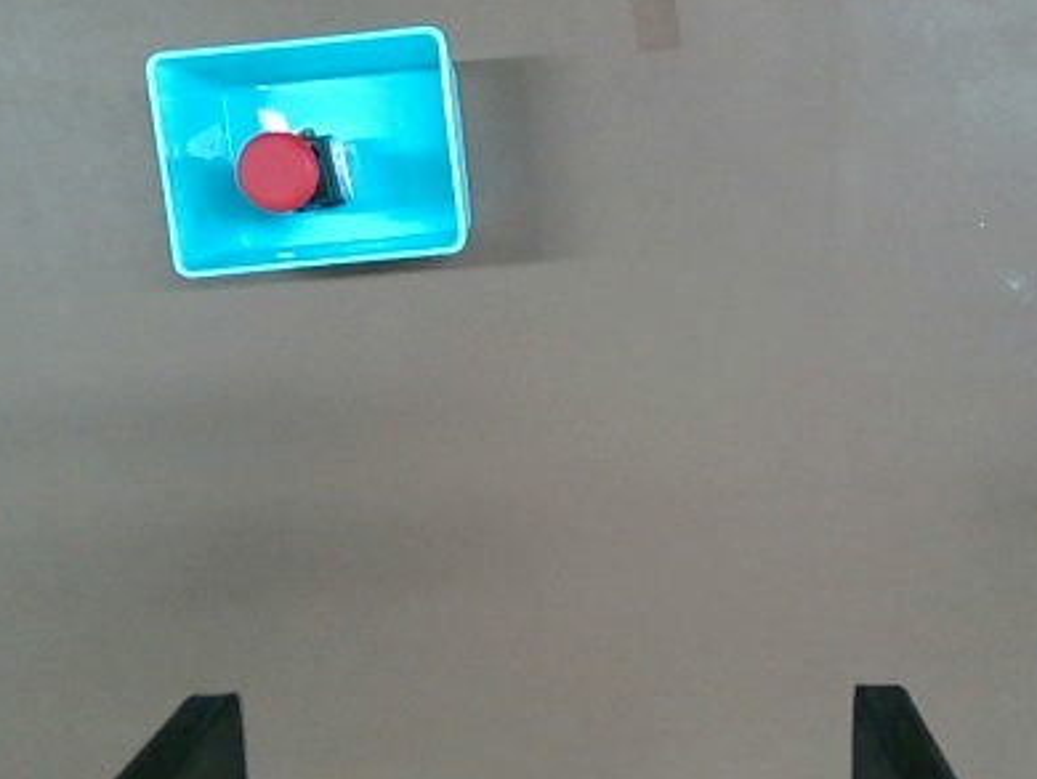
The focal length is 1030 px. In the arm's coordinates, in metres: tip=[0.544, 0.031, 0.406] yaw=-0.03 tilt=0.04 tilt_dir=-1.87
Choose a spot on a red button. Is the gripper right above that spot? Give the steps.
Red button: at (277, 168)
Going straight down, the gripper lands at: (611, 340)
Offset right in the picture ≈ -0.154 m
Offset up in the picture ≈ 0.095 m
Picture right, in the arm's axes = (cos(yaw), sin(yaw)) = (cos(-0.03), sin(-0.03)) = (1.000, -0.030)
Picture up, in the arm's axes = (-sin(yaw), cos(yaw)) = (0.030, 1.000)
Move = offset right × picture right + offset up × picture up = -0.154 × (1.000, -0.030) + 0.095 × (0.030, 1.000) = (-0.151, 0.100) m
Goal = tip + move = (0.544, 0.031) + (-0.151, 0.100) = (0.393, 0.131) m
Length of the move = √((-0.151)² + 0.100²) = 0.181 m
Lined up (within 0.02 m)? 0.181 ≥ 0.02, so no
